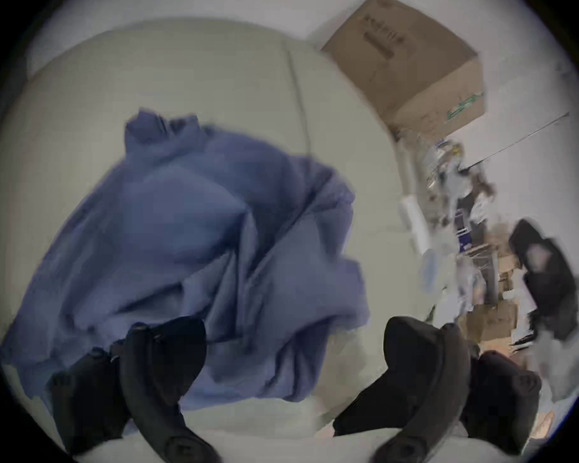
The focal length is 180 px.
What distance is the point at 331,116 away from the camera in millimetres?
320

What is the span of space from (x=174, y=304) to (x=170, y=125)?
0.18 metres

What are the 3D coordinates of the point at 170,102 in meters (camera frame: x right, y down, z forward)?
(-0.157, -0.168, 0.162)

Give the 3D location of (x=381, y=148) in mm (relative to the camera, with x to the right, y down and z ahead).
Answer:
(242, -222, 404)

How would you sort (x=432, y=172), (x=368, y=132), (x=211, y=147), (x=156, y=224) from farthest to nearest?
(x=432, y=172) → (x=368, y=132) → (x=211, y=147) → (x=156, y=224)

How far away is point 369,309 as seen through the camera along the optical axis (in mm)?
225

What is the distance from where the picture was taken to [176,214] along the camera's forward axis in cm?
13.6

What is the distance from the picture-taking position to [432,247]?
398 millimetres

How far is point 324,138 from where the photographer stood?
28.0 cm

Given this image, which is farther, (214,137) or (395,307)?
(395,307)

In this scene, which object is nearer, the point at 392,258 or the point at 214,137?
the point at 214,137

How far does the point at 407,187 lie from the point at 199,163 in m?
0.49

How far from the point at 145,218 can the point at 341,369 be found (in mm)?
270

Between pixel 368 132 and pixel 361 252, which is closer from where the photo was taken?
pixel 361 252

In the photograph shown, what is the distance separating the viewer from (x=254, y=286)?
14.4 cm

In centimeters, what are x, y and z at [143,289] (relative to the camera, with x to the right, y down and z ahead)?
(-11.6, 4.5, 10.7)

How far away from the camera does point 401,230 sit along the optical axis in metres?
0.33

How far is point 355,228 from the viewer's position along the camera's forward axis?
0.828 ft

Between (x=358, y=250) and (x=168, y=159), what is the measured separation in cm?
25.9

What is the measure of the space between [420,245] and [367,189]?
0.712 ft

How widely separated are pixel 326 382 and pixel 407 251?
293 mm

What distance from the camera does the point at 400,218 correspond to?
1.123ft

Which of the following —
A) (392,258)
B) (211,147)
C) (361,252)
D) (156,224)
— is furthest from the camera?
(392,258)
